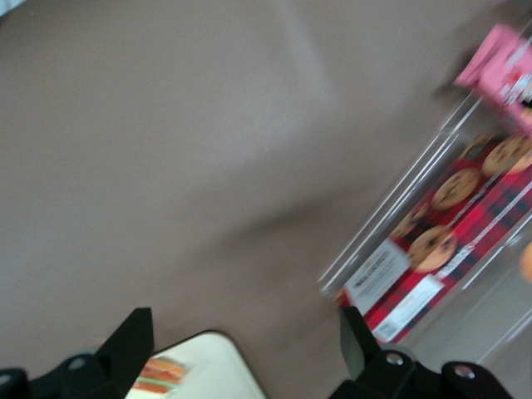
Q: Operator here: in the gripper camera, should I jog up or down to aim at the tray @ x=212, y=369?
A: down
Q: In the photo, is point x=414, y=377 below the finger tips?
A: yes
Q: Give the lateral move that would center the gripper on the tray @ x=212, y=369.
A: left 7.0 centimeters
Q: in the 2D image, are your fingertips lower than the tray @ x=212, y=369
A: no
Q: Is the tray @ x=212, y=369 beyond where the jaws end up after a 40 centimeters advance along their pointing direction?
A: no
